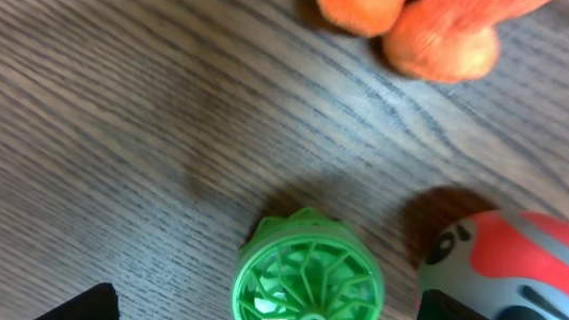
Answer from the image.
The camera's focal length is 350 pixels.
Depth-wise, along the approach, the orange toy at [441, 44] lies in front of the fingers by 2.6 cm.
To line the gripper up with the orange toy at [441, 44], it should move 4.6 cm right and 6.4 cm up.
